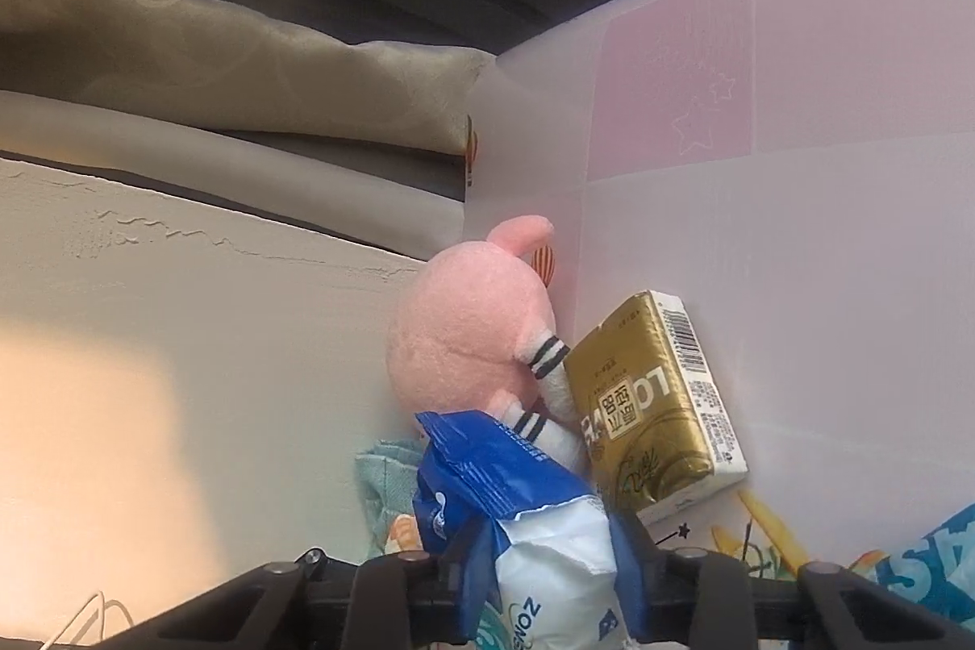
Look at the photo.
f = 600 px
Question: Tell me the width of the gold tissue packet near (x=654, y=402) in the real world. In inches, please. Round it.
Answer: 2 in

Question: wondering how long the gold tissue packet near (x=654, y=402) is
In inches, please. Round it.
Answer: 3 in

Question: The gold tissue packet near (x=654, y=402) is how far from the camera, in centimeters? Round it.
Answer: 22 cm

